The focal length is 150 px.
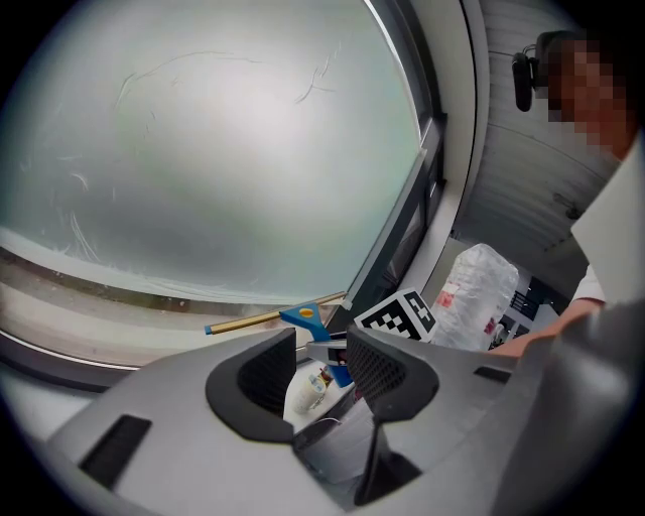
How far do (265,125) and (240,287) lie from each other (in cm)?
43.0

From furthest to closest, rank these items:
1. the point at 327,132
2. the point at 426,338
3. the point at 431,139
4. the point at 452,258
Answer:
the point at 452,258, the point at 431,139, the point at 327,132, the point at 426,338

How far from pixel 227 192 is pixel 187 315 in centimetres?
68.7

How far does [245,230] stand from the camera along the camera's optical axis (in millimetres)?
359

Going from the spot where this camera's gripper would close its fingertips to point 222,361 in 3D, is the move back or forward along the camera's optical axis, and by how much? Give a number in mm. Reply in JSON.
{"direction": "back", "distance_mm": 61}

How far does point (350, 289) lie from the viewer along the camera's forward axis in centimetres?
93.2

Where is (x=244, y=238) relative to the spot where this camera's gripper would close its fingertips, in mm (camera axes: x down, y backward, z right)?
(-98, -257, -201)

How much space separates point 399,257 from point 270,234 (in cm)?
142.3

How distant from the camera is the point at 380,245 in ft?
2.943

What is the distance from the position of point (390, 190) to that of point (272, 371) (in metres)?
0.946

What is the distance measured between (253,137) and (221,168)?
3.94 inches

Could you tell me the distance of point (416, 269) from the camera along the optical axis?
1.560m

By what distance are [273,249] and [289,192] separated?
170mm

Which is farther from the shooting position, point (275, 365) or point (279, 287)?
point (279, 287)

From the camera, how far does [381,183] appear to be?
2.277ft

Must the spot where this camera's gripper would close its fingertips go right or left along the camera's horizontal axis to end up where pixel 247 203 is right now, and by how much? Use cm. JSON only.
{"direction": "left", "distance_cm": 18.1}

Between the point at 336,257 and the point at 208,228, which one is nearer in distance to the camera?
the point at 208,228

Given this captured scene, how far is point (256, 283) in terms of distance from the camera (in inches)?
17.75

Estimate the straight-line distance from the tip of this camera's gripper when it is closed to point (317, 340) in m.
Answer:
0.170

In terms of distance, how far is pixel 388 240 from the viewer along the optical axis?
89.1 cm

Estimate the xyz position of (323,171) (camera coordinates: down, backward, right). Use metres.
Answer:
(-0.263, -0.441, 0.010)

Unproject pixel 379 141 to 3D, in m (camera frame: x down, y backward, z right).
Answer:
(-0.501, -0.551, 0.261)

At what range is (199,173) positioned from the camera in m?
0.235

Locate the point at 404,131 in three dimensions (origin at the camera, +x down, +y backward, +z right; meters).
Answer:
(-0.697, -0.646, 0.474)

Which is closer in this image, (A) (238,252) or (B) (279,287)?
(A) (238,252)

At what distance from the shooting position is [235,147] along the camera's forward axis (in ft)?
0.848

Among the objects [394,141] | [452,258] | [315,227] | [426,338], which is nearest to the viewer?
[426,338]
